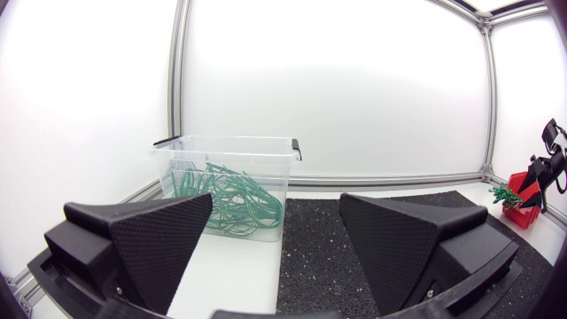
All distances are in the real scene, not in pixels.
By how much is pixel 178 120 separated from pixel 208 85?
15.0 cm

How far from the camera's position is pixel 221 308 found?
0.616ft

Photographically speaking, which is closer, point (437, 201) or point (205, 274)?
point (205, 274)

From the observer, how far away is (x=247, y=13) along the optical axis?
1.842ft

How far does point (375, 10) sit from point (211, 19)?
57.2 centimetres

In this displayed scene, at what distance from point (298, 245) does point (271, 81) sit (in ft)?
1.531

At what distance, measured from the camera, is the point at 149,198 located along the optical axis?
0.440 m

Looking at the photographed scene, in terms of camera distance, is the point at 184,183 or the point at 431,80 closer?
the point at 184,183

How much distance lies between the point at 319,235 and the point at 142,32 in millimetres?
658

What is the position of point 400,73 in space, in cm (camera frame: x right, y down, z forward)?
(42.3, -24.2, 55.6)

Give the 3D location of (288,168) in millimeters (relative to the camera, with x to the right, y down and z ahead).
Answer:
(20, 37, 304)

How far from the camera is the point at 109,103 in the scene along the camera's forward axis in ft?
1.087

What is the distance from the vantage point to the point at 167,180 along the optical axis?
33.9 cm

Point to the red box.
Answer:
[518, 215]

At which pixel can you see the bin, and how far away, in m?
(221, 145), 0.477 m

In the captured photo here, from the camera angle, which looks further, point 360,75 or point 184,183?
point 360,75

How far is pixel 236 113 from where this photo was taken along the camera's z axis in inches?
24.57

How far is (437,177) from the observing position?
0.565 meters

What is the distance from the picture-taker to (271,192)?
0.321 meters
